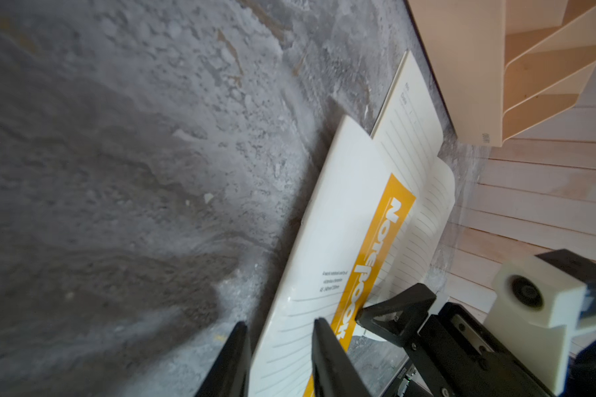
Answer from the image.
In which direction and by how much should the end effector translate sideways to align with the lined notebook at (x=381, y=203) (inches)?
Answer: 3.1 inches to the right
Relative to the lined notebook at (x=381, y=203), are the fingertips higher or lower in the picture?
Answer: lower
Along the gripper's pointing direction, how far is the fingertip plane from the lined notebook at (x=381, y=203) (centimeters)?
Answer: 9.6 centimeters
